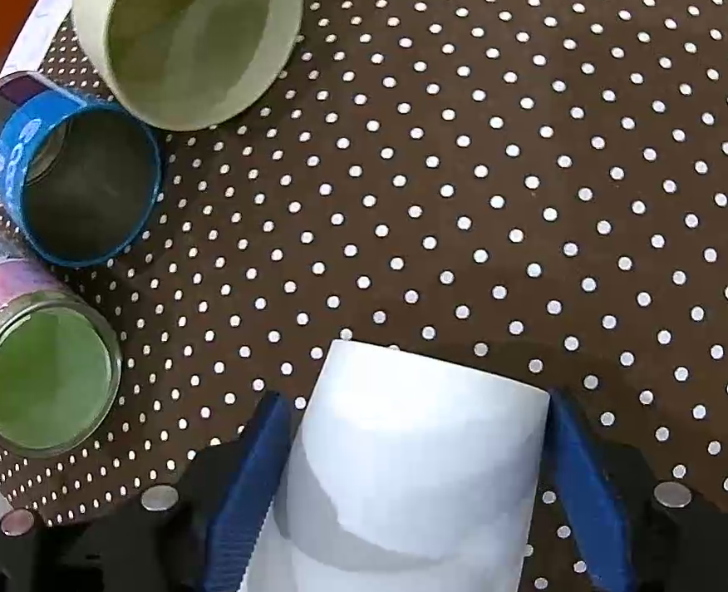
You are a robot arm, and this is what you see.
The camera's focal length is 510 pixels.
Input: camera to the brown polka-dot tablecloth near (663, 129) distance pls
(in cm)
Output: 13.0 cm
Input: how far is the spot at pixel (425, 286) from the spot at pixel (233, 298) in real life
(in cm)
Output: 7.1 cm
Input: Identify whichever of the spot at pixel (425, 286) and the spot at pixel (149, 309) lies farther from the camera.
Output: the spot at pixel (149, 309)
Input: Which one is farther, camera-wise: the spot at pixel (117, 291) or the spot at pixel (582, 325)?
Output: the spot at pixel (117, 291)
